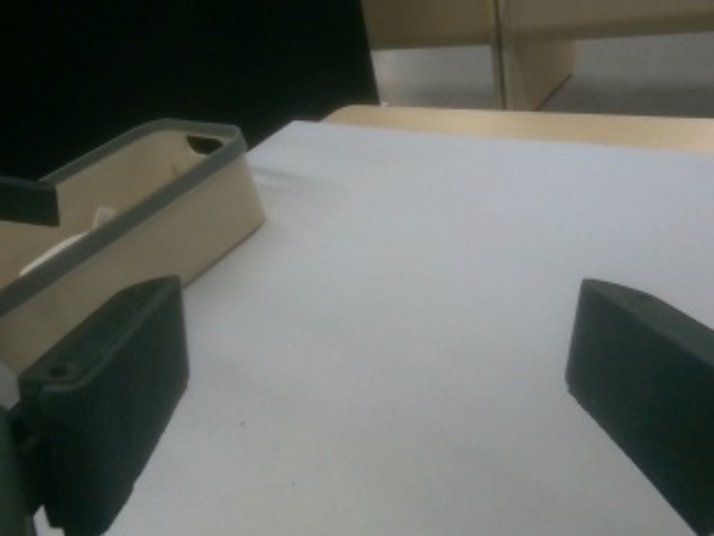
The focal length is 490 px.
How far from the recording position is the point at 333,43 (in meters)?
1.33

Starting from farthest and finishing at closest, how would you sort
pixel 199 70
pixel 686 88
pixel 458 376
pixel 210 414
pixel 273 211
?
pixel 686 88
pixel 199 70
pixel 273 211
pixel 210 414
pixel 458 376

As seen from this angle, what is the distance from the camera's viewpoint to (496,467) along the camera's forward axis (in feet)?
0.76

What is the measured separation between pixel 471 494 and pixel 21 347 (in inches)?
12.11

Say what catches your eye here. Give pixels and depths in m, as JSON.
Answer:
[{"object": "beige bin", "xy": [137, 224], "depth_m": 0.359}]

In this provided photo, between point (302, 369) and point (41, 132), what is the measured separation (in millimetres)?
913

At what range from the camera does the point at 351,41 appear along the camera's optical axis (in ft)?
4.48

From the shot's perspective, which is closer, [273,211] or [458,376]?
[458,376]

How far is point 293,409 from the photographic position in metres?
0.29

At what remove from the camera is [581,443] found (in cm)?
23.1

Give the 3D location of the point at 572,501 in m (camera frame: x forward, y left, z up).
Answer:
(0.213, -0.093, -0.101)

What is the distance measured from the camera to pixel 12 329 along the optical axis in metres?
0.31

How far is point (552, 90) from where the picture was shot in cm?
201.0

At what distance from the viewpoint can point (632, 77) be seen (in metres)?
1.97

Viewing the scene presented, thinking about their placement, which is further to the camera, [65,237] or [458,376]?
[65,237]

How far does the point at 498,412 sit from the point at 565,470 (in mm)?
41

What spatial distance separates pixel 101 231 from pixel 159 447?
0.16 meters

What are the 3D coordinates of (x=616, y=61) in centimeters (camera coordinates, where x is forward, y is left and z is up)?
(211.3, -110.4, 88.1)
